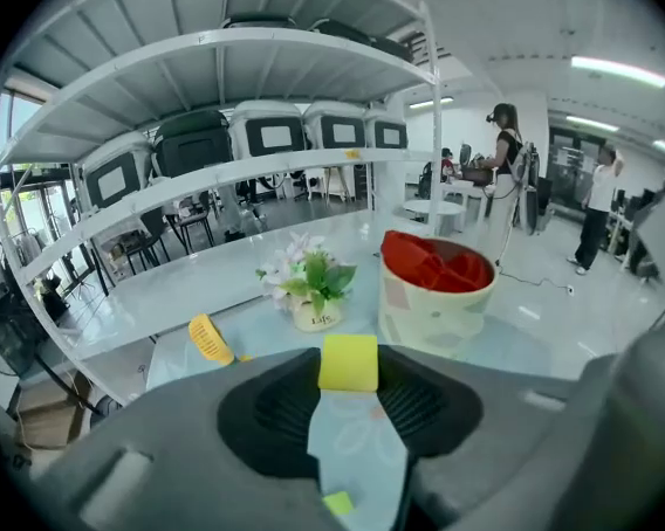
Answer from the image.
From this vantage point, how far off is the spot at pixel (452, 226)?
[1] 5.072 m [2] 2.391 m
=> 2
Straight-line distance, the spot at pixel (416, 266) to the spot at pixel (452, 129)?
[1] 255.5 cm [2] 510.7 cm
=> 2
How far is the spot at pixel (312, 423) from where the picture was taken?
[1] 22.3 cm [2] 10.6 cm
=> 1
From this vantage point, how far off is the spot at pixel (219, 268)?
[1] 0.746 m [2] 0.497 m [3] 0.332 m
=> 1
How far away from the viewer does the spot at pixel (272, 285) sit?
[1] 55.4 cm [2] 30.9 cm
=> 2
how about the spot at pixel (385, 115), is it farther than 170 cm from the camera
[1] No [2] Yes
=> 1
